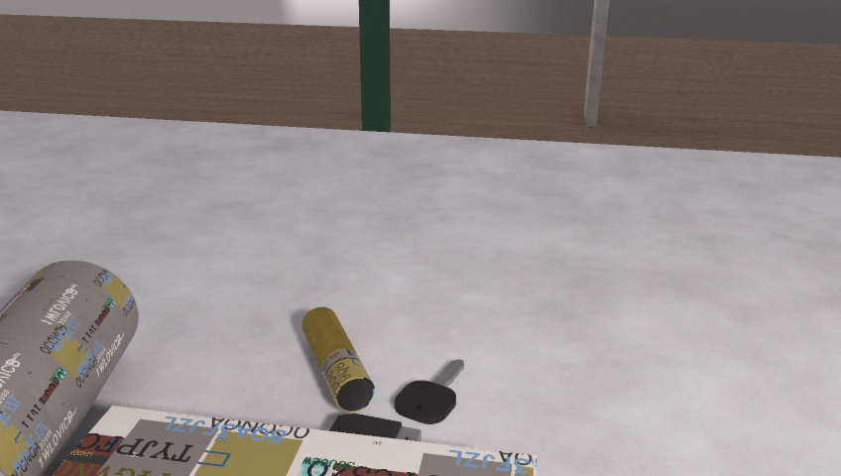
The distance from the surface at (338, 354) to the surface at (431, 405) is 5 cm.
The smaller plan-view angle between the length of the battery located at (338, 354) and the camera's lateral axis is 69°.
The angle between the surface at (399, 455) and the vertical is 90°.
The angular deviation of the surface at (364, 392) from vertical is 0°.
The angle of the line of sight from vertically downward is 65°.
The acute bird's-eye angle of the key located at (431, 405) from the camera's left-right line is 61°.
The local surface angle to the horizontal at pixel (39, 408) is 59°.
